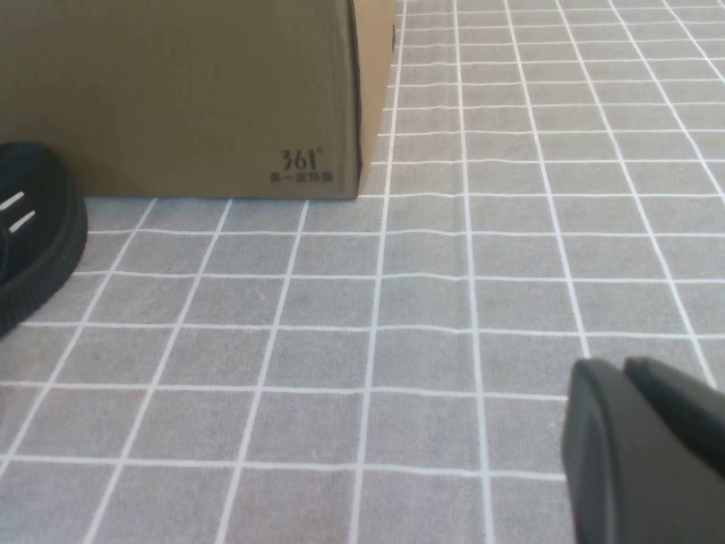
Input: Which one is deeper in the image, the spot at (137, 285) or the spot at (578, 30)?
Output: the spot at (578, 30)
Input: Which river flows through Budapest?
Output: The Danube
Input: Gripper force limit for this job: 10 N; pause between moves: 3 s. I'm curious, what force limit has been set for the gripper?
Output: The gripper force limit is 10 N.
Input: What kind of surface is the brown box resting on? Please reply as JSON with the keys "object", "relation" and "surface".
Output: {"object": "brown box", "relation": "on", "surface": "grey surface with a white grid"}
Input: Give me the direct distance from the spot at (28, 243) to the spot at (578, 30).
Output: 47.8 cm
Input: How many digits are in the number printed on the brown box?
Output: Three digits
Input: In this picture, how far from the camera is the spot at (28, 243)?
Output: 36.4 cm
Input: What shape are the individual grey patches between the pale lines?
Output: They are four-sided, like squares or rectangles.
